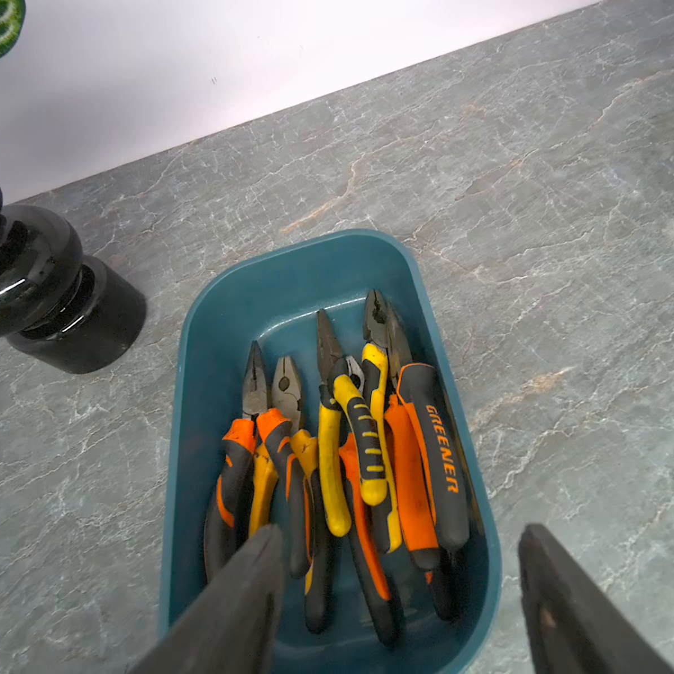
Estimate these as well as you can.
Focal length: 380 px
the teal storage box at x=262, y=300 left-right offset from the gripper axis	10cm to the left
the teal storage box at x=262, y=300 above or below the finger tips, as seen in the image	above
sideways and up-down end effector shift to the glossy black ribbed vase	27cm to the left and 1cm up
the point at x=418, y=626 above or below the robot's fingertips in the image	below
